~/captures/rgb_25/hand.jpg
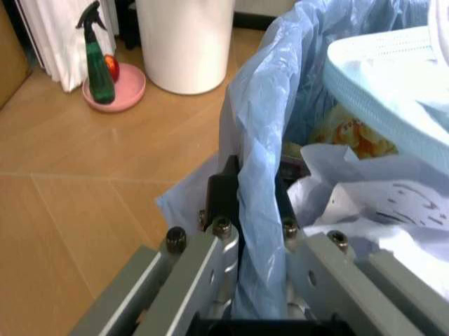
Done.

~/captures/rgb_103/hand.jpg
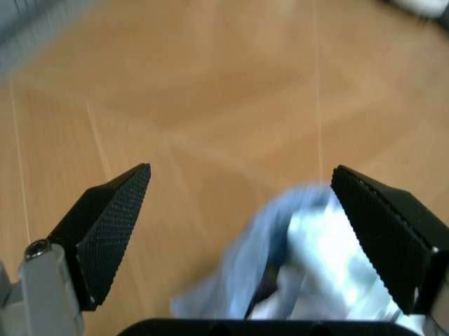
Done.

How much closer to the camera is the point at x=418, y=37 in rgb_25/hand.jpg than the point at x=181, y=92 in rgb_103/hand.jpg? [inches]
17 inches
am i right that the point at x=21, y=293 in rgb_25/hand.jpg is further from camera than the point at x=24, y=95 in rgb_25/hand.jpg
no
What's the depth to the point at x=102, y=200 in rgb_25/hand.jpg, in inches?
23 inches
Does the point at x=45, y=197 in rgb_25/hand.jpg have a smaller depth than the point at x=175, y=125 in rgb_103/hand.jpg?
no
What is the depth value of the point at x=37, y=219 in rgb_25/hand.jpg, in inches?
21 inches
